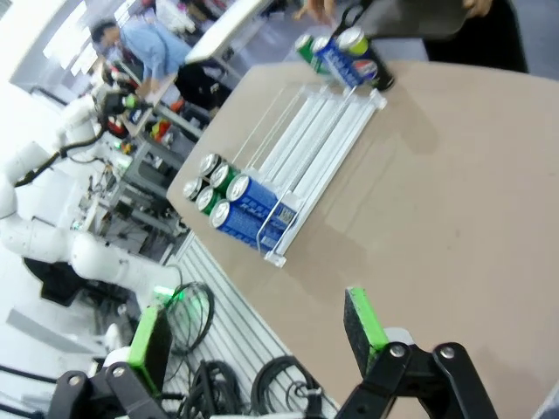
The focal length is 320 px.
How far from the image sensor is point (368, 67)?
543mm

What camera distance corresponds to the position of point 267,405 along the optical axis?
2.013 feet

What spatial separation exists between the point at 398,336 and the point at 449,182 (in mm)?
388

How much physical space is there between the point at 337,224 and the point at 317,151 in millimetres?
184

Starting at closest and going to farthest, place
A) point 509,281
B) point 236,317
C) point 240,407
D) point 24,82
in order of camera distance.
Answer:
point 509,281
point 240,407
point 236,317
point 24,82

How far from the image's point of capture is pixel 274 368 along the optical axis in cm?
64.9

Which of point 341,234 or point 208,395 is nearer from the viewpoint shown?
point 341,234

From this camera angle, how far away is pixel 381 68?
0.548m

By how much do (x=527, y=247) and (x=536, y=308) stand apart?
7.8cm

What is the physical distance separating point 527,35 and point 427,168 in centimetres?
177.5

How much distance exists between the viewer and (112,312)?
328.4cm

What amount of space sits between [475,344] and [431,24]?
62.0 centimetres

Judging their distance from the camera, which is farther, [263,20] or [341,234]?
[263,20]

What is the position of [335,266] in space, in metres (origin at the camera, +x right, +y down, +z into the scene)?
(0.088, 0.081, 0.497)

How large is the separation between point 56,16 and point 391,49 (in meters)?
4.040

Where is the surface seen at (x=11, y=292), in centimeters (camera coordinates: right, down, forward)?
(-276.6, 79.1, 235.1)

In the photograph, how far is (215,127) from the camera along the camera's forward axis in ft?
3.555

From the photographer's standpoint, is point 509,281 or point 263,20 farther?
point 263,20

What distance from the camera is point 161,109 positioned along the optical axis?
7.584 ft

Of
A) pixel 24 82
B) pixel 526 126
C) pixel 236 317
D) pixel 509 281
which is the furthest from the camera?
pixel 24 82

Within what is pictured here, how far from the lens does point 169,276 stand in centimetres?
104.5

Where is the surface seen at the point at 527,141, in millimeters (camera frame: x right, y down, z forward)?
(355, -107, 349)

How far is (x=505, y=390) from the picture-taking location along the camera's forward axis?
0.833 feet
